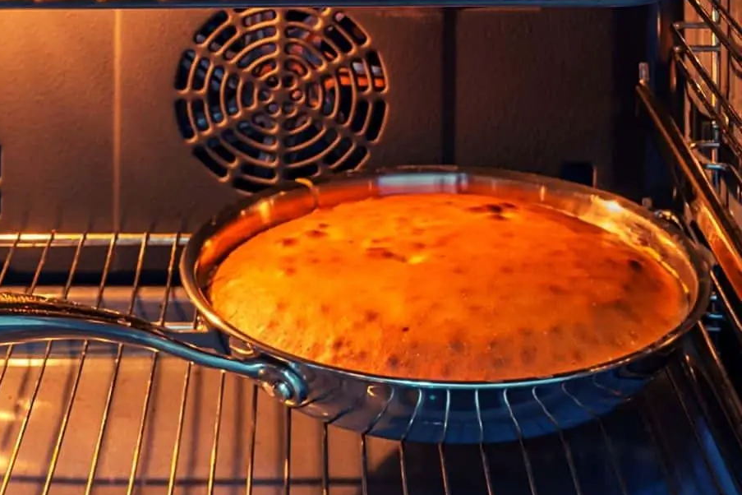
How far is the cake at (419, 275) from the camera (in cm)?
130.6
